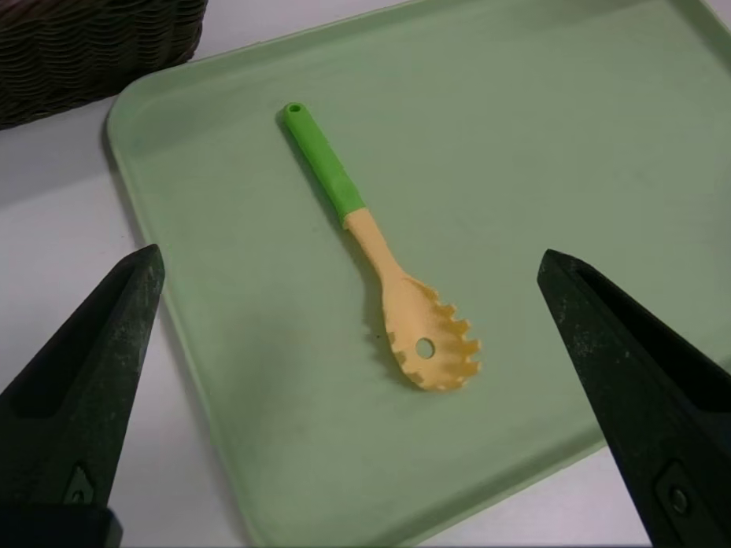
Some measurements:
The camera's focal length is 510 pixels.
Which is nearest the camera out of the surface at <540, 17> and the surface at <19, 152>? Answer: The surface at <19, 152> is nearer the lens.
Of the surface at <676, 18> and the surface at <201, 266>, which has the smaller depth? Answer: The surface at <201, 266> sits closer.
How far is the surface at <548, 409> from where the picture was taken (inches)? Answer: That's 9.8 inches.
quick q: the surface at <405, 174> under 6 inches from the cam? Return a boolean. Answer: False
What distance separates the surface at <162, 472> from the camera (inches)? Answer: About 8.4 inches from the camera.
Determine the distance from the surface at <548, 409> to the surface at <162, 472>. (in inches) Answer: They're about 7.1 inches apart.
